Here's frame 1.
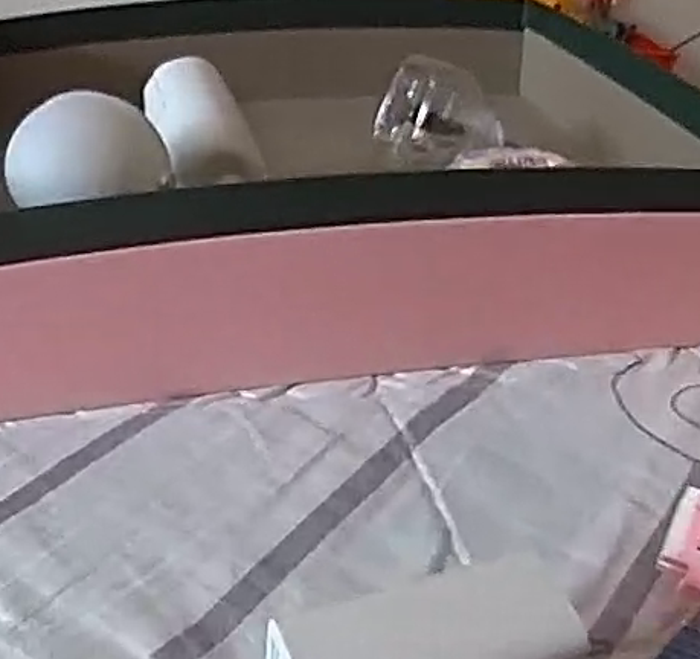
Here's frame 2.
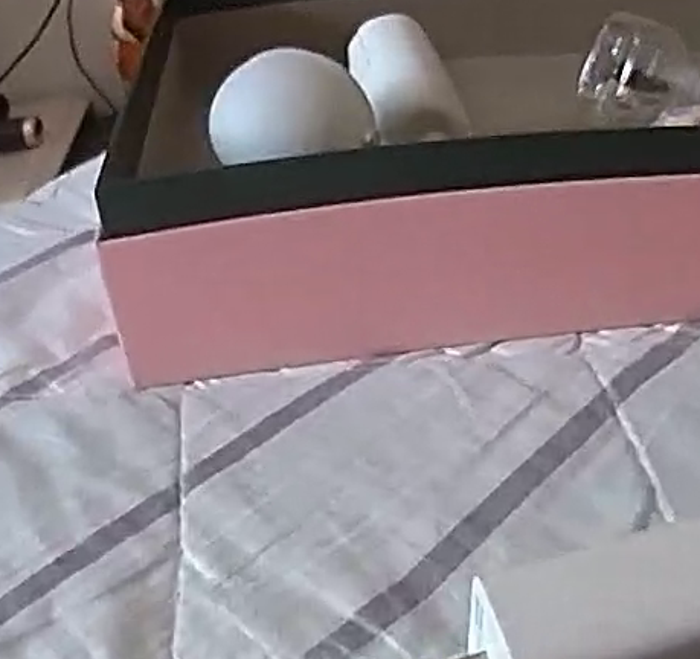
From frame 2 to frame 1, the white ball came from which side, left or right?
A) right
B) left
A
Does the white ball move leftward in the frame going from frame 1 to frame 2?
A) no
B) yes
A
